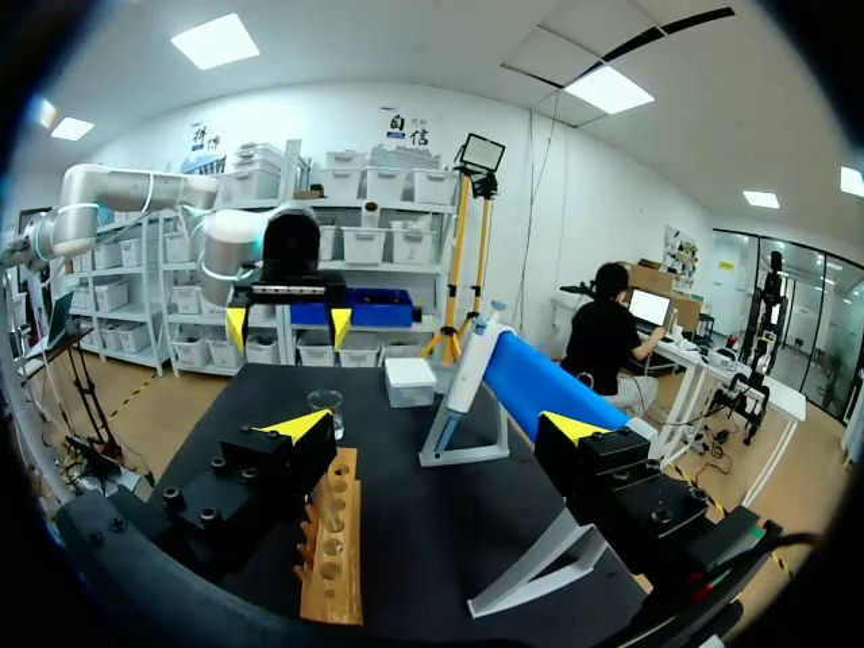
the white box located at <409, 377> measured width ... 108 mm.
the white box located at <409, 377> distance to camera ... 631 mm.
